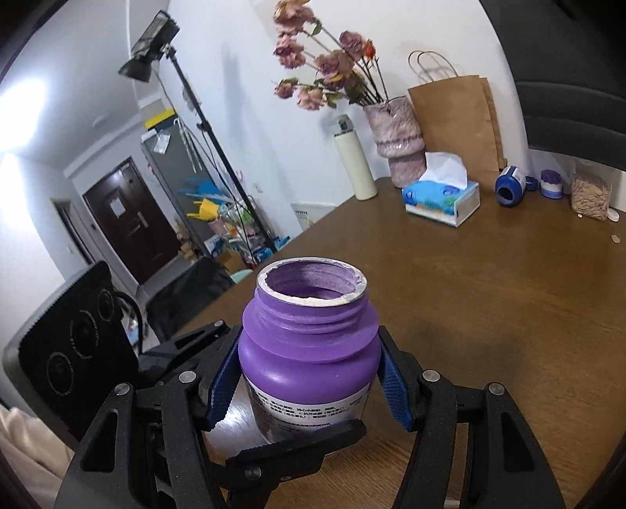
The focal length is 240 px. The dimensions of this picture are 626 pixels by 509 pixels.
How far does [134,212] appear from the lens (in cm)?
328.2

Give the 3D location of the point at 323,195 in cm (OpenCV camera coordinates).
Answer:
(6.9, -34.5, 113.2)

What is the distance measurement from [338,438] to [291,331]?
0.05m

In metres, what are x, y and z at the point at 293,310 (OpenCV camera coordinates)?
(-0.005, 0.015, 0.078)

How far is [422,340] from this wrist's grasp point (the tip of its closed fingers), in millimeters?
185

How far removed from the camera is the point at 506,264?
26.2 centimetres

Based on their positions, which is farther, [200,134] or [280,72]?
[200,134]

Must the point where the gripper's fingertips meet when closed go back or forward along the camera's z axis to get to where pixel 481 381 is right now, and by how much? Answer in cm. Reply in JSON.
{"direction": "forward", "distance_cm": 4.5}

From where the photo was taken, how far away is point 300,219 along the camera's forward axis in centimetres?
146.3

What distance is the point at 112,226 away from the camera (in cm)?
311.2

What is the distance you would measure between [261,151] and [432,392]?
1.47 metres

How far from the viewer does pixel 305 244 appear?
56.3 cm

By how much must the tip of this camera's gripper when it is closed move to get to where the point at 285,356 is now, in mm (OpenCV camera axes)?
(-9, -6, -51)

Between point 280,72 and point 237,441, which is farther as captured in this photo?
point 280,72

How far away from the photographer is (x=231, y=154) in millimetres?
1658

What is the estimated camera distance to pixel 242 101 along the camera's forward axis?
106.6 centimetres

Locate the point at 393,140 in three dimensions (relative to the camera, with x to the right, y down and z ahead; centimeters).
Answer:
(20.6, -30.8, 50.8)

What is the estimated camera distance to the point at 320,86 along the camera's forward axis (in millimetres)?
499

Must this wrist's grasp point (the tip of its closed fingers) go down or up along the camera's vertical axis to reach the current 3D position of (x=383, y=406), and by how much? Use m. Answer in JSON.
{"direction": "down", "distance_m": 0.107}

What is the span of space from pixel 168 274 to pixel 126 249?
99.5 cm

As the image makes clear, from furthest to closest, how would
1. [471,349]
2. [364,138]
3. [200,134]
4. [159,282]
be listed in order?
[159,282] → [200,134] → [364,138] → [471,349]

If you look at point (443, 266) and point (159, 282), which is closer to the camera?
point (443, 266)

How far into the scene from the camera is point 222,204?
211.9cm

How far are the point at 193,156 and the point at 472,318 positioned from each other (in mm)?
2852

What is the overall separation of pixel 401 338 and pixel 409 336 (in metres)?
0.01

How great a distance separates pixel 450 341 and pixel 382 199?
0.44 meters

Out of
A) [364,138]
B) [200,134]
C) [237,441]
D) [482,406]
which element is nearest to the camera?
[482,406]
